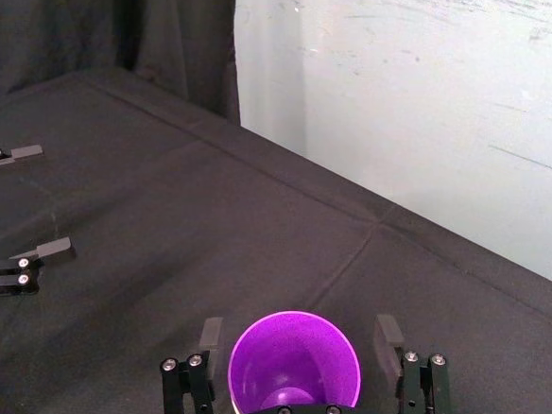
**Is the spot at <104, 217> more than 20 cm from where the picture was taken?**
Yes.

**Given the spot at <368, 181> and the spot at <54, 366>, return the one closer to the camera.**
The spot at <54, 366>.

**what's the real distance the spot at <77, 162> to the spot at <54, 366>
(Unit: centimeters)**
26.7 cm.

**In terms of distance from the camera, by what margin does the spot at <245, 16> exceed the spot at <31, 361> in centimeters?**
49.2 cm.

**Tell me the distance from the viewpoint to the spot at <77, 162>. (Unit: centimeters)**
46.0 cm.

